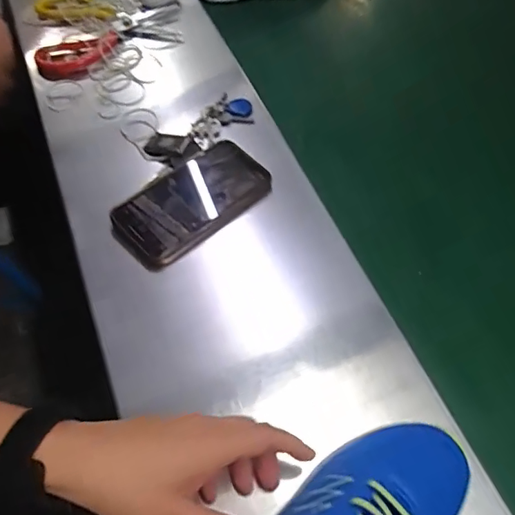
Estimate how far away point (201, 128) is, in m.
0.527
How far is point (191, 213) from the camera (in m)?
0.471
